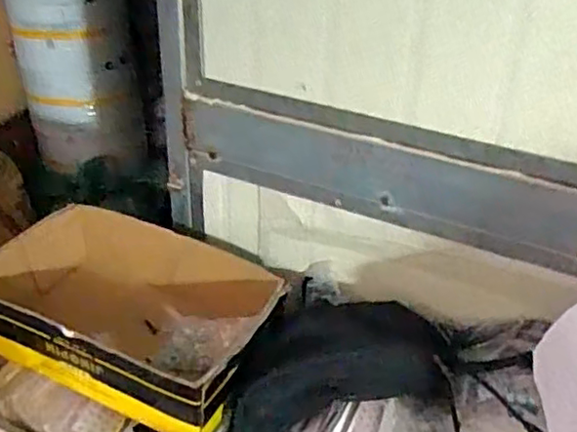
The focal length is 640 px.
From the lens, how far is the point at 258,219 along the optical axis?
91.0cm

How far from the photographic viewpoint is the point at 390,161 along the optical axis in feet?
2.469

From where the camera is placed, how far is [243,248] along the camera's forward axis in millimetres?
948

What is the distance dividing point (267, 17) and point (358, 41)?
0.388 ft

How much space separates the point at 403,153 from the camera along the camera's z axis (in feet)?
2.422

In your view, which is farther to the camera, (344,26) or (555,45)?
(344,26)

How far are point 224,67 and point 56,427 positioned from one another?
0.497m

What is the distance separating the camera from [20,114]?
2168 millimetres

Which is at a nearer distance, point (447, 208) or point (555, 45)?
point (555, 45)

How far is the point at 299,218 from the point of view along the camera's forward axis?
865 mm

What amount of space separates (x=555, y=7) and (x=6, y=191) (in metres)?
1.802

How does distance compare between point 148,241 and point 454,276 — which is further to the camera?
point 148,241

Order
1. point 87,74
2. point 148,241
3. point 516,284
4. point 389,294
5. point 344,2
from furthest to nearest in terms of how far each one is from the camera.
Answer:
1. point 87,74
2. point 148,241
3. point 389,294
4. point 516,284
5. point 344,2

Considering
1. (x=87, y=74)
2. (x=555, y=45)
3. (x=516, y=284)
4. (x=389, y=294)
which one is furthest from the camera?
(x=87, y=74)

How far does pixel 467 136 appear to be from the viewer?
0.696 metres

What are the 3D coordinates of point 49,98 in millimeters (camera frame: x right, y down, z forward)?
(-792, -392, 2112)

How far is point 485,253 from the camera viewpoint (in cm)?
74.5

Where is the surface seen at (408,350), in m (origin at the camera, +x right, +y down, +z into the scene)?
(0.139, 0.155, 0.740)

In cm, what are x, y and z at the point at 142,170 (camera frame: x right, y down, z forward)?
(-49.9, -15.7, 217.8)

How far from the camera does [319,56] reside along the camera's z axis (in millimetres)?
715

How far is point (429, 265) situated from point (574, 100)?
0.894 feet

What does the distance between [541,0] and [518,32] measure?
35mm

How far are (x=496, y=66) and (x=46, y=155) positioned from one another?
1.823 m
